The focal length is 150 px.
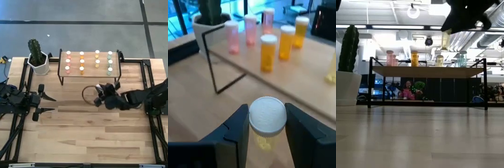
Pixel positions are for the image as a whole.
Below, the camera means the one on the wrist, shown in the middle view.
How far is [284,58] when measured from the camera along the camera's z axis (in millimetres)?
301

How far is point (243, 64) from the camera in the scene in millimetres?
293

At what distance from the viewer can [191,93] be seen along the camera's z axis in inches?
17.05

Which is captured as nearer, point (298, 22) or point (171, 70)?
point (298, 22)

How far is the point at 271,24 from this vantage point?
0.375 m

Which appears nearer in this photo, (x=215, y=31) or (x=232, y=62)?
(x=232, y=62)

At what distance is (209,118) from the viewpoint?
37.2 cm

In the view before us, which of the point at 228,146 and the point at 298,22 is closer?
the point at 228,146

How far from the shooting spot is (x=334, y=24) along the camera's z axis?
2.439 meters

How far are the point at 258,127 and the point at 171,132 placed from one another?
321mm

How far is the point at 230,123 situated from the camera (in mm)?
75

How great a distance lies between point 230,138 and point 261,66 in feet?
0.720

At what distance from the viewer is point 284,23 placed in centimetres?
307.6

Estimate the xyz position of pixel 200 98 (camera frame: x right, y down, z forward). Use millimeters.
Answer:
(-141, 41, 420)

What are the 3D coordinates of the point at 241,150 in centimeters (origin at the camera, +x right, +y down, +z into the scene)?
(-0.5, 3.1, 7.1)

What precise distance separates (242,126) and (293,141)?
0.100 feet

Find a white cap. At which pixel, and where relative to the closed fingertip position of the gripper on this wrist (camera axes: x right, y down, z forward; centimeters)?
(267,116), offset (-0.2, 0.2, -1.3)

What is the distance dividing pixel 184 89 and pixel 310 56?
354mm
